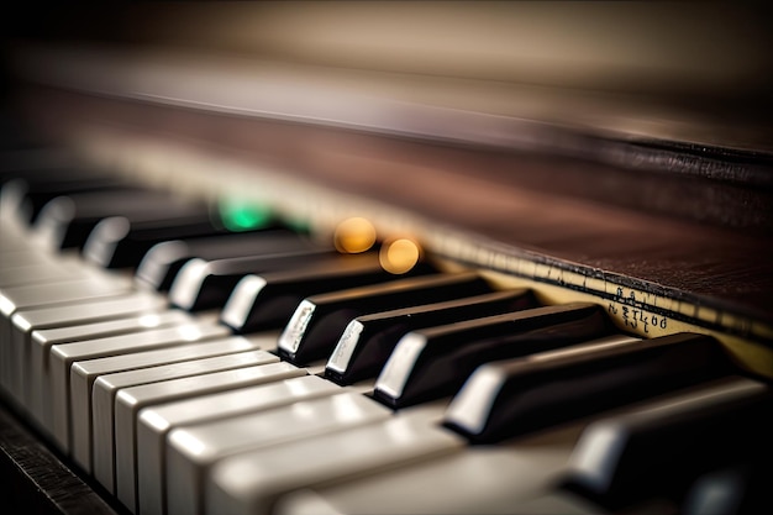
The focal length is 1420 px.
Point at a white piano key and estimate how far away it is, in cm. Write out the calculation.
Position in the image: (152, 398)
Endpoints: (95, 447), (273, 356)
Apparent size = sqrt((273 - 95)^2 + (447 - 356)^2) = 200 px
Physical size: about 5.4 cm
Distance from the camera = focal length * physical size / apparent size = 1420 * 5.4 / 200 = 38.3 cm
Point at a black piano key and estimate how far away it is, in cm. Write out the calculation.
Position in the image: (578, 383)
Endpoints: (445, 415), (724, 353)
Apparent size = sqrt((724 - 445)^2 + (415 - 353)^2) = 286 px
Physical size: about 7.2 cm
Distance from the camera = focal length * physical size / apparent size = 1420 * 7.2 / 286 = 35.7 cm
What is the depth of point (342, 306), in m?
0.42
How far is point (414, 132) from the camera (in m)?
0.51
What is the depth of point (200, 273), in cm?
46.6
